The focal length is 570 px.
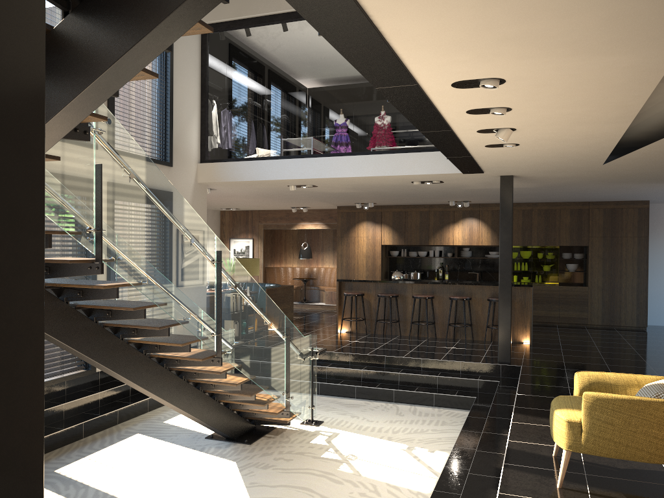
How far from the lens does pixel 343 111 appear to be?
33.4 meters

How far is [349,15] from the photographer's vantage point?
2.64m

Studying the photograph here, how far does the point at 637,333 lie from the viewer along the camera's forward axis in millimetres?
11399

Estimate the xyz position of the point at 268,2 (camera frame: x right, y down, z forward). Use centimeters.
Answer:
(-99, -400, 904)

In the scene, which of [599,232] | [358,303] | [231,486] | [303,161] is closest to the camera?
[231,486]

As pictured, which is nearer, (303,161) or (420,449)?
(420,449)

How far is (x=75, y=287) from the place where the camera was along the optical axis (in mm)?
4109

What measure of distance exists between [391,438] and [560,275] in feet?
27.2

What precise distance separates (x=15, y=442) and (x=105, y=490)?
15.6 ft

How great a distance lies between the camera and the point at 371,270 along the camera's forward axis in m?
14.0

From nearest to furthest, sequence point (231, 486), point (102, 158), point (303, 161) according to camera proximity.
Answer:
point (102, 158) < point (231, 486) < point (303, 161)

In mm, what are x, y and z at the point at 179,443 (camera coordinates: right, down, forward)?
(-1679, 2055, 6321)

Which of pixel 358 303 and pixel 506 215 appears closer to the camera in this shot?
pixel 506 215

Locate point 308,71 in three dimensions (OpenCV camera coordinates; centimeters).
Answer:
(-132, -1067, 3301)

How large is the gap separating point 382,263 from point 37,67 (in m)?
13.2

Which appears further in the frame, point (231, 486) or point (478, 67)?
point (231, 486)

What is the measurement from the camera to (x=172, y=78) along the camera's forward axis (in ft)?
28.9

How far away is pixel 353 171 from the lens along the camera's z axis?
338 inches

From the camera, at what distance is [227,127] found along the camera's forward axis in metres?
31.9

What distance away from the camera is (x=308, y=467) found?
5.66 meters

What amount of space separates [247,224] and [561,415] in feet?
42.7

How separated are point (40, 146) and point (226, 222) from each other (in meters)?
15.7

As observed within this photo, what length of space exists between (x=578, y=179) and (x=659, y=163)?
1.60 metres
